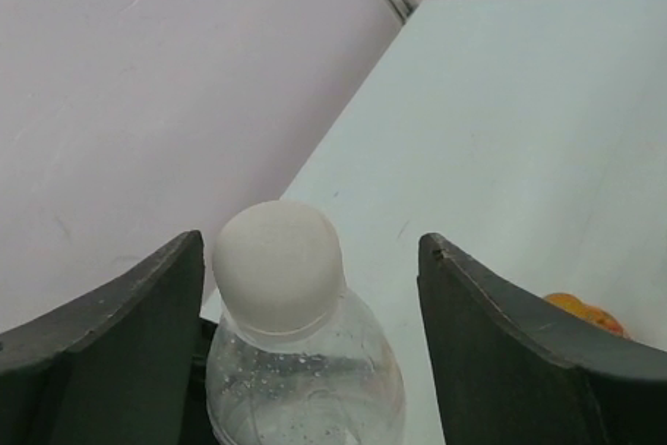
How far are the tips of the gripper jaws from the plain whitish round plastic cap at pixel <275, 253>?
0.014 m in a straight line.
